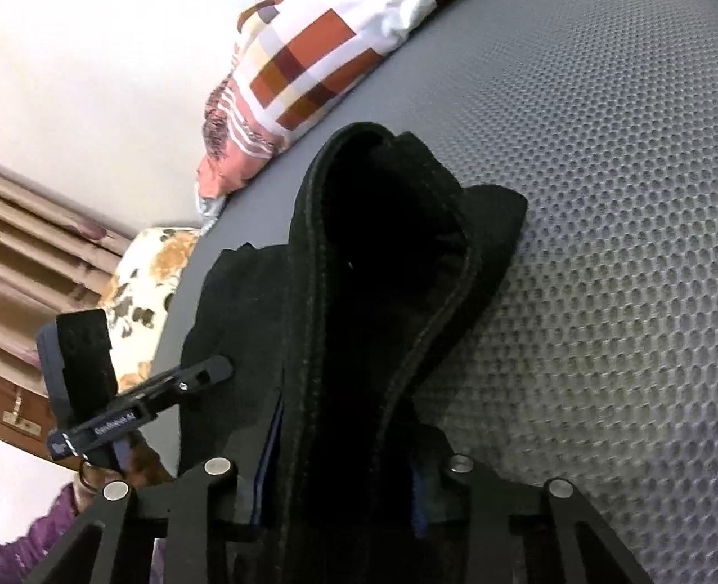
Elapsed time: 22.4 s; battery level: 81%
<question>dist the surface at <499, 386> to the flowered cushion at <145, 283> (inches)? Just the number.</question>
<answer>39.6</answer>
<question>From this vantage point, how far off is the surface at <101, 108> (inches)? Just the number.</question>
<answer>23.9</answer>
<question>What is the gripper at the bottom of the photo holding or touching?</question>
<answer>Black fabric</answer>
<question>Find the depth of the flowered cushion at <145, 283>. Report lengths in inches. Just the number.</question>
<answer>34.2</answer>
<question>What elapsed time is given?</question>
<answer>The elapsed time is 22.4 s.</answer>
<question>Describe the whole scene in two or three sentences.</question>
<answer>A piece of black fabric stands partly folded on a grey, textured surface that looks like a bed or mattress, with the camera's gripper at the bottom of the view. On the left, a person in a purple sleeve holds a second black gripper against the fabric. Behind are a plaid pillow or cushion, a flowered one, and a pale wall.</answer>
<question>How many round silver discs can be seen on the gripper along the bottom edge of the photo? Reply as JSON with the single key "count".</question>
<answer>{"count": 4}</answer>
